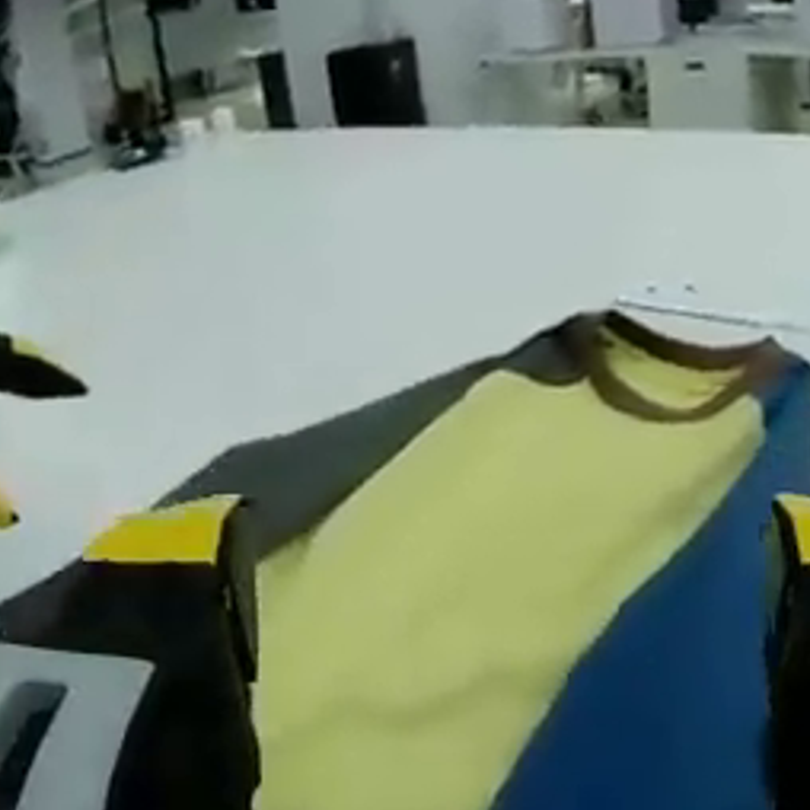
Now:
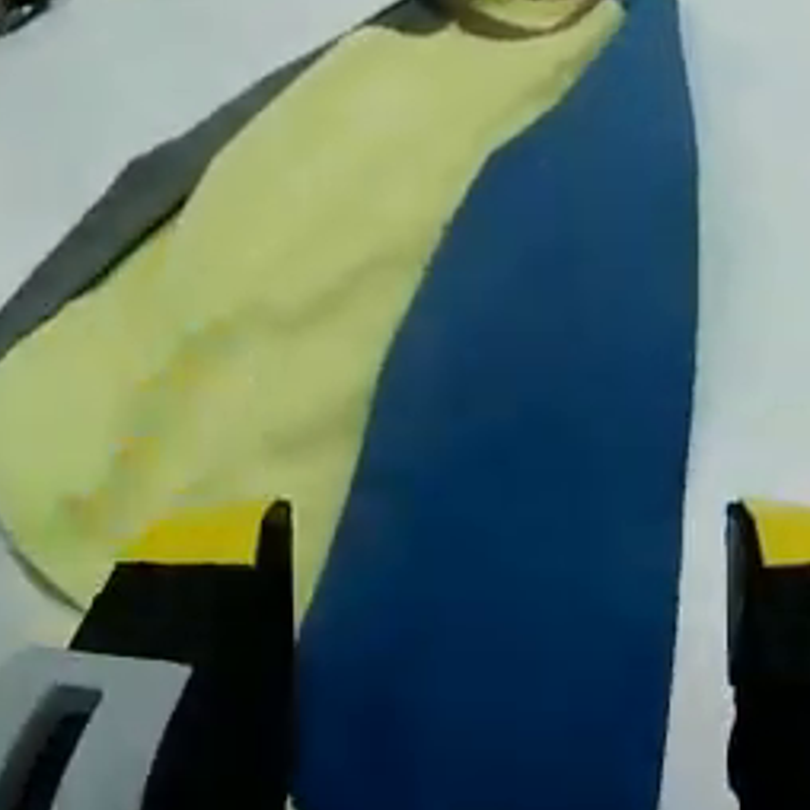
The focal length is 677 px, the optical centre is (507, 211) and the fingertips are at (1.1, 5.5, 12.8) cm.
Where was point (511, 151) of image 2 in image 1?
[646, 596]
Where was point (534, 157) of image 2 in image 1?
[668, 602]
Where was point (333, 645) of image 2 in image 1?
out of view
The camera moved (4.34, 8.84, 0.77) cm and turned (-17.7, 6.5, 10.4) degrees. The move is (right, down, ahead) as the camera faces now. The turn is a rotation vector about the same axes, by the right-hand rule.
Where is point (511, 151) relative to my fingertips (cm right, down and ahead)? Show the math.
In image 1: (646, 596)
Lens distortion: too large to triangulate
Estimated depth ≈ 27.2 cm
Right of the camera = (x - centre x) × depth / focal length = (511 - 507) × 27.2 / 677 = 0.2 cm
Down from the camera = (y - centre y) × depth / focal length = (151 - 211) × 27.2 / 677 = -2.4 cm
From the fingertips = (right, down, depth) - fingertips = (0.2, -2.4, 27.2) - (1.1, 5.5, 12.8) = (-0.9, -7.9, 14.4) cm
Between the fingers? no
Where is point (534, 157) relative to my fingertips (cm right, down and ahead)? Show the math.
In image 1: (668, 602)
Lens distortion: too large to triangulate
Estimated depth ≈ 26.3 cm
Right of the camera = (x - centre x) × depth / focal length = (534 - 507) × 26.3 / 677 = 1.0 cm
Down from the camera = (y - centre y) × depth / focal length = (157 - 211) × 26.3 / 677 = -2.1 cm
From the fingertips = (right, down, depth) - fingertips = (1.0, -2.1, 26.3) - (1.1, 5.5, 12.8) = (-0.1, -7.6, 13.5) cm
Between the fingers? no
